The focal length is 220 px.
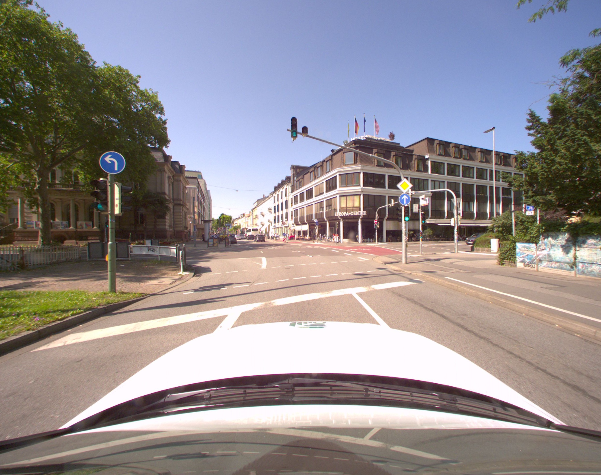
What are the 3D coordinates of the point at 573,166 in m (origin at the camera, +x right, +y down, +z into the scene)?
(7.47, -1.92, 6.25)

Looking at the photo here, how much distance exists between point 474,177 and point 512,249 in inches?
1658

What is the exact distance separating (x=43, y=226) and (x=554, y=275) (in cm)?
4237

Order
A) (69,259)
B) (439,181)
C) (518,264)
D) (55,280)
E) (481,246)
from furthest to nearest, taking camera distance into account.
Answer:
(439,181), (481,246), (69,259), (518,264), (55,280)

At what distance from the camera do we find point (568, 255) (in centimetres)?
763

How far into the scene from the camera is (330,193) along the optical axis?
120 ft

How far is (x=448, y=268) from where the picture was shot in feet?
32.6

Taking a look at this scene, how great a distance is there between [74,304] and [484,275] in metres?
11.5

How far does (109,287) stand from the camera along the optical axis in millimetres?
5977

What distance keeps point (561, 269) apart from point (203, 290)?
39.5 feet

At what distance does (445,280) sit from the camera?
7.06 m

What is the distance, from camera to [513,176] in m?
9.55

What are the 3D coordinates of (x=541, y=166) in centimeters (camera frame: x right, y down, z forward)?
(694, -202, 660)

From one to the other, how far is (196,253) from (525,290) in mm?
19018

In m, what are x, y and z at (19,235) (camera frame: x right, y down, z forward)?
(-31.46, -0.11, 24.78)

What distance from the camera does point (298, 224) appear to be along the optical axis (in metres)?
55.7

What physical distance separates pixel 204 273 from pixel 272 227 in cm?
6976

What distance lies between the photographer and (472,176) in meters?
42.7

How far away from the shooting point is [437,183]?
3942cm

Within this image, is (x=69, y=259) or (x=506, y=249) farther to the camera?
(x=69, y=259)

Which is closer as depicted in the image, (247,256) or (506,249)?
(506,249)

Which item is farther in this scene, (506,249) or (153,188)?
(153,188)

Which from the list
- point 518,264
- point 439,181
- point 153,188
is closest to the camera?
point 518,264
